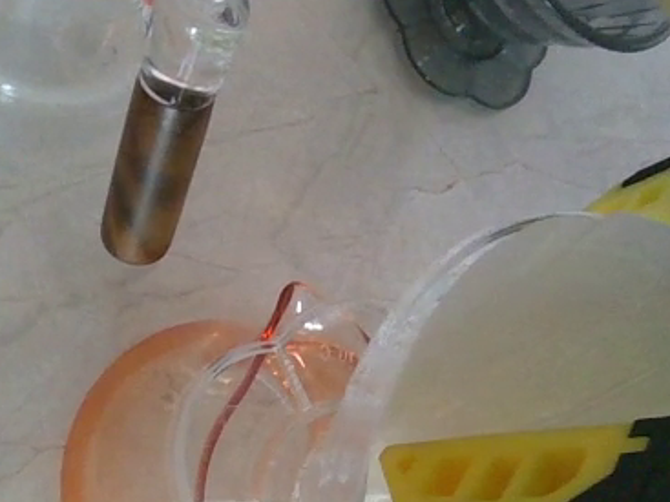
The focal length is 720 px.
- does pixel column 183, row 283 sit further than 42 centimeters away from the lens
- no
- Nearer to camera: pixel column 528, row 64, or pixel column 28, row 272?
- pixel column 28, row 272
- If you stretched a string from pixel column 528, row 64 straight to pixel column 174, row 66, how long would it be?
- 23.6 centimeters
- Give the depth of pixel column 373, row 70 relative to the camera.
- 32.2 centimeters
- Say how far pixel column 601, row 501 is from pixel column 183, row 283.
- 18.0 centimeters
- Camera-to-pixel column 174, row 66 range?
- 16.5 centimeters
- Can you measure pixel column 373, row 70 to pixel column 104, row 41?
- 11.8 centimeters
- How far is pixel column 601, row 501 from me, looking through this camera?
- 10.2 centimeters
